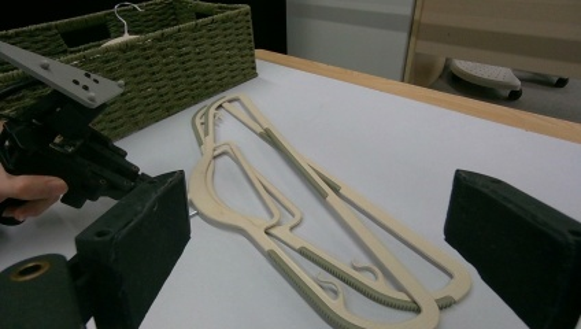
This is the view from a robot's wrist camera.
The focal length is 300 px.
At which pixel can you see the basket, and how far away, in cm?
(170, 55), 43 centimeters
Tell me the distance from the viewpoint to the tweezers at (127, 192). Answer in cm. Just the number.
tweezers not found
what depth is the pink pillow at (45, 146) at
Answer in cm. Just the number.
no pink pillow in view
What's the distance to the spot at pixel (529, 25) from the camera position, in cm? Just the number.
111
